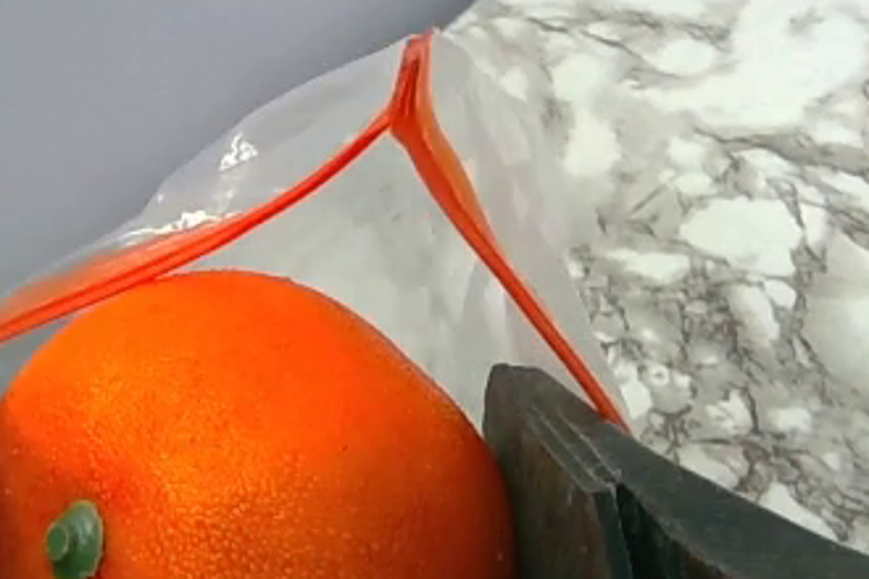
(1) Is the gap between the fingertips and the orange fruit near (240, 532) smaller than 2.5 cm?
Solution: No
